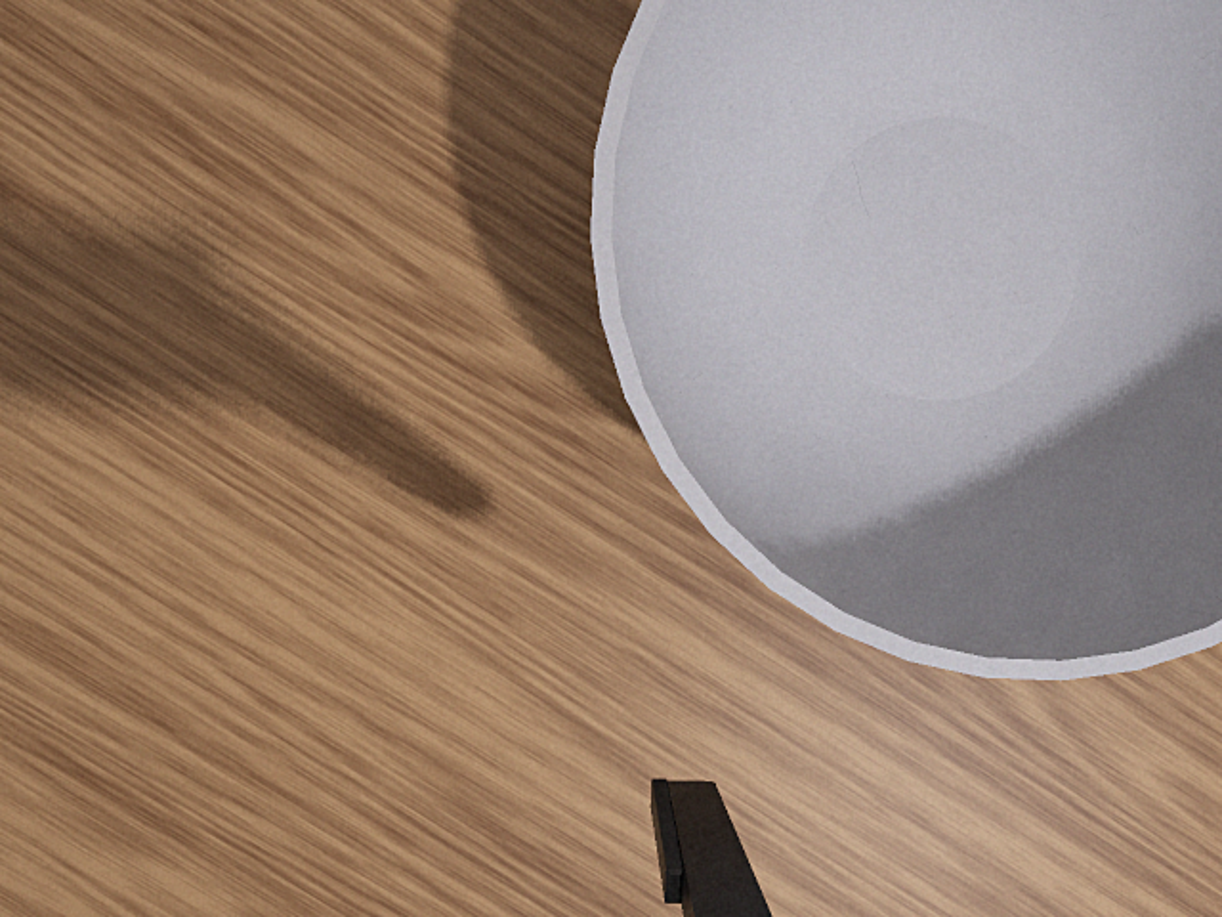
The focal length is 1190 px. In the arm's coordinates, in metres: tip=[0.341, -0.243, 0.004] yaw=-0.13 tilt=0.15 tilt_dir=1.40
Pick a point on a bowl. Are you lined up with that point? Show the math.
Bowl: pixel (932, 312)
Spot straight below the gripper: (394, 664)
Offset right in the image ~ 0.101 m
Offset up in the image ~ 0.070 m
Image right, in the arm's axes = (cos(yaw), sin(yaw)) = (cos(-0.13), sin(-0.13)) = (0.992, -0.130)
Image up, in the arm's axes = (-sin(yaw), cos(yaw)) = (0.130, 0.992)
Move = offset right * image right + offset up * image up = 0.101 * (0.992, -0.130) + 0.070 * (0.130, 0.992) = (0.109, 0.056) m
Target = tip + move = (0.341, -0.243) + (0.109, 0.056) = (0.450, -0.187) m
Distance to move = sqrt(0.109**2 + 0.056**2) = 0.123 m
Lined up (within 0.02 m)? 0.123 >= 0.02, so no
